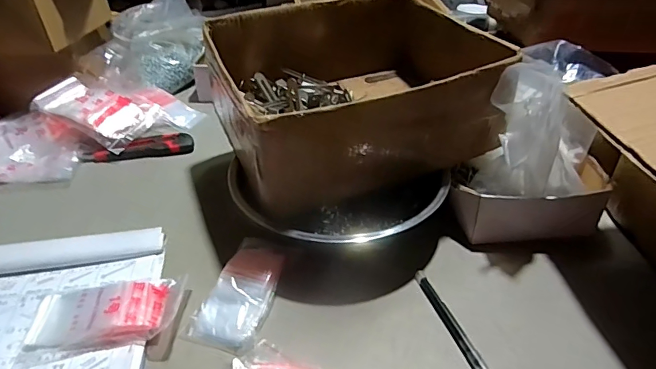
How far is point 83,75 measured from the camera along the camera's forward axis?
29.07 inches

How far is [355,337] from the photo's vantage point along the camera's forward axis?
0.426 meters

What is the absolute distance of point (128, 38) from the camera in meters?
0.728

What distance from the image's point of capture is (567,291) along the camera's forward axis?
45.9 cm

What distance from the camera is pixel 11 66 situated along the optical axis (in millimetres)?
668

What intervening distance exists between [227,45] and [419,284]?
375mm

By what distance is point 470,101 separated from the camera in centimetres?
46.7

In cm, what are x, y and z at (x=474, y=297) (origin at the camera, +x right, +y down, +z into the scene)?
(15.0, 11.5, 45.3)

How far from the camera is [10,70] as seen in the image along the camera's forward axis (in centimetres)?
67.0

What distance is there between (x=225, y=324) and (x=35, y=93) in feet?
1.658

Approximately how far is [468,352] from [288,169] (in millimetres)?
236

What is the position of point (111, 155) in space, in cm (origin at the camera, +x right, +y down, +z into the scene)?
(-30.8, -4.2, 64.9)

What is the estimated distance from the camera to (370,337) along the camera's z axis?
42.7cm

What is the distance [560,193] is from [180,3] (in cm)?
74.0

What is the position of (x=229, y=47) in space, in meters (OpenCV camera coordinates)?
(-0.125, -0.176, 0.573)

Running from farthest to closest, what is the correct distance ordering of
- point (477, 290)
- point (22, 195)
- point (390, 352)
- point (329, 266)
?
1. point (22, 195)
2. point (329, 266)
3. point (477, 290)
4. point (390, 352)

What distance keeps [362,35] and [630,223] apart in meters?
0.426

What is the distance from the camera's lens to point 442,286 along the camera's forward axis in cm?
46.4

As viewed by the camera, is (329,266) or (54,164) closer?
(329,266)

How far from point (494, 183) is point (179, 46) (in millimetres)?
614

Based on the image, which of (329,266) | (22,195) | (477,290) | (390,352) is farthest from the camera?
(22,195)

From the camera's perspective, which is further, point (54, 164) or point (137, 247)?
point (54, 164)

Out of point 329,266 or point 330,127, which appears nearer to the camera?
point 330,127
